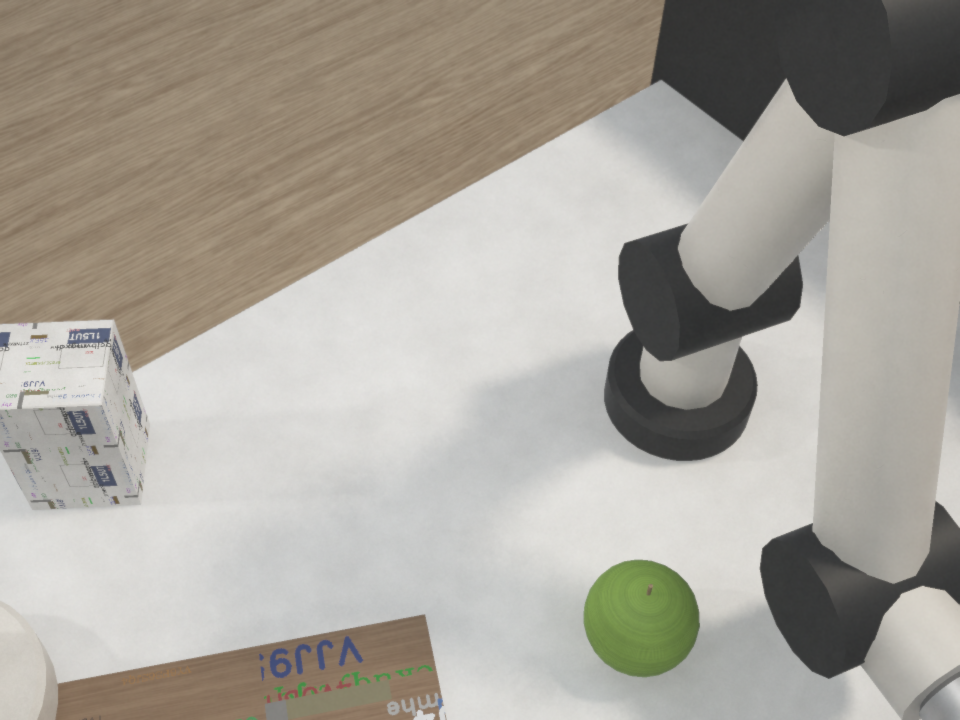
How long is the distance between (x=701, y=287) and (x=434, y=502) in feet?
0.767

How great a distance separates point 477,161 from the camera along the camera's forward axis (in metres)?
2.351

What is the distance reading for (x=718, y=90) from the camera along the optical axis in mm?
1019

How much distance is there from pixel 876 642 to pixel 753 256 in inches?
8.36

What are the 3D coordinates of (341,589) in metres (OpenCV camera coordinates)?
(-0.088, 0.146, 0.766)

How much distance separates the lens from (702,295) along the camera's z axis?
71.2cm

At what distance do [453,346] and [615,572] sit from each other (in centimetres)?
24.0

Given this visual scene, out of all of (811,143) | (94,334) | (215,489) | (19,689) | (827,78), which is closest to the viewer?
(827,78)

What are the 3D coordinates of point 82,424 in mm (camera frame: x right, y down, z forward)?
(-238, 39, 721)

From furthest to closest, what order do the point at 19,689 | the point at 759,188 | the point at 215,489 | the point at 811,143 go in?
the point at 215,489, the point at 19,689, the point at 759,188, the point at 811,143

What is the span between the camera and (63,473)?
0.762 m

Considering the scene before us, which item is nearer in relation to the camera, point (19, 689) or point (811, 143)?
point (811, 143)

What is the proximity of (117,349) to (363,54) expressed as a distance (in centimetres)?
189.7

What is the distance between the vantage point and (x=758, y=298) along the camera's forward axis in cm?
72.4

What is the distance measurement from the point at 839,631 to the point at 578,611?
18.8 centimetres

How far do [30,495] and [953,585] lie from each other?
0.560 metres

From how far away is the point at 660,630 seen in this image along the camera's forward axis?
0.691 m

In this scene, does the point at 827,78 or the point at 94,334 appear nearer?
the point at 827,78

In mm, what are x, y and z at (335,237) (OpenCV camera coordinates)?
(-267, -226, 2221)

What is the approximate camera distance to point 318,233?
222.6 cm

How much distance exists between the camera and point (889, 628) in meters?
0.619

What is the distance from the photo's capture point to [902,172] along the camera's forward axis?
1.665ft

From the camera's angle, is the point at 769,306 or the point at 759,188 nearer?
the point at 759,188
